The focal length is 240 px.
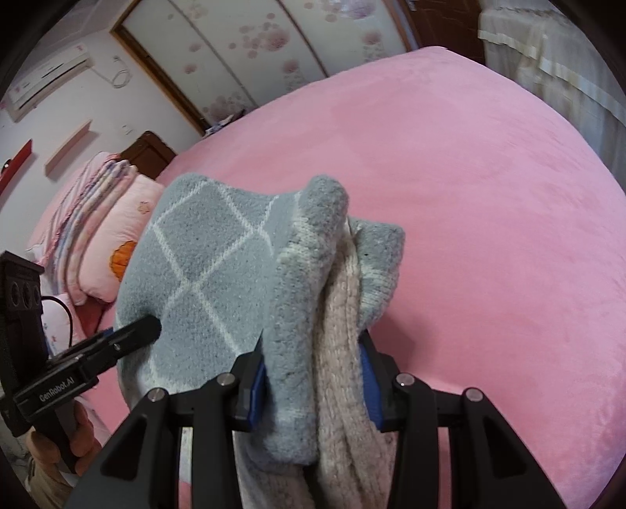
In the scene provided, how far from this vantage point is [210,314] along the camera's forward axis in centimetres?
12.2

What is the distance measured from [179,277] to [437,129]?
46.8cm

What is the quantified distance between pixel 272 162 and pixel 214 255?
1.755 feet

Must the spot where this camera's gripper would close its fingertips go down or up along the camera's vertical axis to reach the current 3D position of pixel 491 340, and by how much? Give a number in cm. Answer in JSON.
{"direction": "down", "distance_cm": 2.9}

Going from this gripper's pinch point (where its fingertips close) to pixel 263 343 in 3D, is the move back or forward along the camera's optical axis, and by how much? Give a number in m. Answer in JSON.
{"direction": "back", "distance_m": 0.041}

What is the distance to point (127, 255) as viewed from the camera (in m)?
0.780

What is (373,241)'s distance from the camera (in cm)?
11.7

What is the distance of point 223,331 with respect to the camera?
118 mm

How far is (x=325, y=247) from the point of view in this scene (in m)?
0.097

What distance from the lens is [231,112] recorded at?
1.844 m

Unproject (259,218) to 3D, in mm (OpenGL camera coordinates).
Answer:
(-33, 32, -142)

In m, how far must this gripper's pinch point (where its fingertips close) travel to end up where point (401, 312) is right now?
0.135

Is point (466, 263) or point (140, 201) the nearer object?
point (466, 263)

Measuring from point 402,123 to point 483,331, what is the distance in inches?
16.92

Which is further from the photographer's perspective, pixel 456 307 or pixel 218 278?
pixel 456 307

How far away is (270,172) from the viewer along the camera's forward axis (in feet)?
1.817

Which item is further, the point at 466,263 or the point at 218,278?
the point at 466,263

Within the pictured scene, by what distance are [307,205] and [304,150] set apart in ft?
1.658

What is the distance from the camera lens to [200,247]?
13.7cm

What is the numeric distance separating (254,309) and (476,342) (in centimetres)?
19.8

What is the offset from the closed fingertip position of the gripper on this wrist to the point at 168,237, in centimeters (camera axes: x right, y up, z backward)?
(-9.8, 5.8, -0.7)

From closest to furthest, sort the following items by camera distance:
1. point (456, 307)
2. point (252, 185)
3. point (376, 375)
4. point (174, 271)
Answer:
1. point (376, 375)
2. point (174, 271)
3. point (456, 307)
4. point (252, 185)

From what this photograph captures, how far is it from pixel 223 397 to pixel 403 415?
6.0 centimetres

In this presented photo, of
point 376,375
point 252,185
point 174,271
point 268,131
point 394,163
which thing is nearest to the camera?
point 376,375

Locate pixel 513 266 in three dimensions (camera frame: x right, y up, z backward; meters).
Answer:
(0.212, 0.004, -0.188)

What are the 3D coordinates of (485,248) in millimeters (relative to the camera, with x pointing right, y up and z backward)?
(190, 23, -214)

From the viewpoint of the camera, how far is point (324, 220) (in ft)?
0.323
